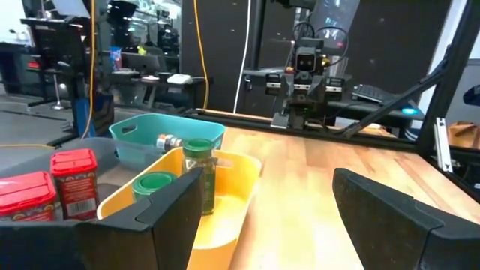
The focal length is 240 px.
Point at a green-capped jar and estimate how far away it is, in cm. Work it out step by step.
Pixel: (152, 181)
Edge pixels: (133, 192), (167, 172)
Apparent size = √((167 − 133)² + (192 − 172)²) = 39 px
True size ≈ 4.2 cm
Distance = focal length × true size / apparent size = 240 × 4.2 / 39 = 25.8 cm
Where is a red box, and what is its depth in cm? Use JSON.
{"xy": [72, 163], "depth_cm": 31.0}
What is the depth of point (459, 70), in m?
0.621
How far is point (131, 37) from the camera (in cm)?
342.5
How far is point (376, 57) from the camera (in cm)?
279.5
